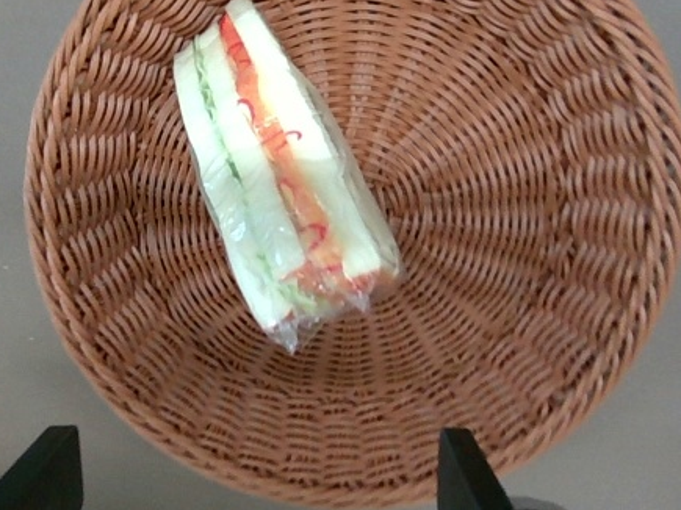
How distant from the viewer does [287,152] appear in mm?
217

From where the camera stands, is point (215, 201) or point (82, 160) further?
point (82, 160)

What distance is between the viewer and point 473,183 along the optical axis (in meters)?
0.307

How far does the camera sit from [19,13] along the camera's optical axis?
292 mm

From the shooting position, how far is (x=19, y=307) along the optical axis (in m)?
0.336

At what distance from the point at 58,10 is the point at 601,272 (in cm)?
29.5

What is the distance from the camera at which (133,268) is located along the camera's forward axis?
31.0 centimetres

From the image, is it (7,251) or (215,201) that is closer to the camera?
(215,201)

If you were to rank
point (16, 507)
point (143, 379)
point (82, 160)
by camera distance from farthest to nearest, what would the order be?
point (143, 379) → point (82, 160) → point (16, 507)

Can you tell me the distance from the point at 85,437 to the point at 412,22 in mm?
298

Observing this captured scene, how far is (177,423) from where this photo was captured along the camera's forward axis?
0.304 meters

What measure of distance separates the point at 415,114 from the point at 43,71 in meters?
0.190

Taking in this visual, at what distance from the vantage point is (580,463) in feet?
1.208

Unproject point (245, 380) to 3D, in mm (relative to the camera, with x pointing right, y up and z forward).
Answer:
(-53, -70, 336)

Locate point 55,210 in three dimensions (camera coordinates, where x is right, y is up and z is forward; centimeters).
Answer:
(-12.8, 2.0, 26.5)

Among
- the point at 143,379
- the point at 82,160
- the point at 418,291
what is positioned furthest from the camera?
the point at 418,291

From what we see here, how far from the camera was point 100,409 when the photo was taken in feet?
1.162

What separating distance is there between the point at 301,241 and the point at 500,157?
0.144 meters

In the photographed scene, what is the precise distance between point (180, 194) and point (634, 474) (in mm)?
310

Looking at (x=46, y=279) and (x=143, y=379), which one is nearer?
(x=46, y=279)

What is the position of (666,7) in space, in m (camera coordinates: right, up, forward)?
(0.157, 0.120, 0.297)

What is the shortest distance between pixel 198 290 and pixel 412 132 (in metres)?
0.138

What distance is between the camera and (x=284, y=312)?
196mm
